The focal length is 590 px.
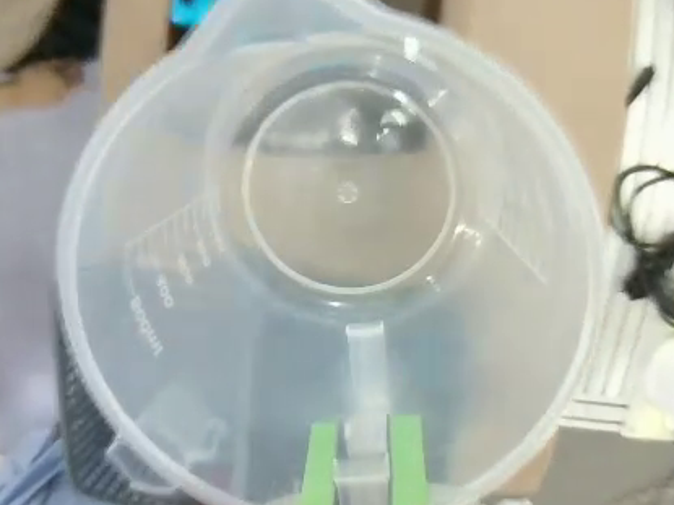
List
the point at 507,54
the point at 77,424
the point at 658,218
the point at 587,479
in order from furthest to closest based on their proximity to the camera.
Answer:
1. the point at 587,479
2. the point at 658,218
3. the point at 77,424
4. the point at 507,54

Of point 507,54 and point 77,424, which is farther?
point 77,424

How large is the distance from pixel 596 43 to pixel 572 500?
160.6 centimetres

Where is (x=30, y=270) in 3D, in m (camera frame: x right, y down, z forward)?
(-0.999, 0.046, 1.746)

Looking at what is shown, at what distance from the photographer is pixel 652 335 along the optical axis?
77.6 centimetres

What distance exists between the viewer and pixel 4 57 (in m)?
0.657

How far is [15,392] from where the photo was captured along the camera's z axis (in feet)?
6.158

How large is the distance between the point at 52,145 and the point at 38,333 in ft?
2.100

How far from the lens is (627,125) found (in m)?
0.718

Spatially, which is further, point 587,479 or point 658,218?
point 587,479

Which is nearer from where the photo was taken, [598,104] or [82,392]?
[598,104]

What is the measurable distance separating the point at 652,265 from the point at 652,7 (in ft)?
1.164

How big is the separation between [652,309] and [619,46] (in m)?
0.390

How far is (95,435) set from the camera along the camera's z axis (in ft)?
2.298

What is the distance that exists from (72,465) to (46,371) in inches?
53.86

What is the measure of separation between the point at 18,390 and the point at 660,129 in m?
2.073

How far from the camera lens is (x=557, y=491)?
1703mm

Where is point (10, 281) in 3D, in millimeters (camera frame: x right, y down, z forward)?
(-1090, 84, 1765)

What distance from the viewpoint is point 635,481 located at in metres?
1.661

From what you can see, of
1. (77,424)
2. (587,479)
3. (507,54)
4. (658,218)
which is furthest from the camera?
(587,479)

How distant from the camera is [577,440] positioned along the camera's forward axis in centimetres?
165.0

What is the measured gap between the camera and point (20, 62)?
70.9 cm

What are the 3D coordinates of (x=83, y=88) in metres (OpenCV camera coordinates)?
(-0.736, -0.491, 1.579)
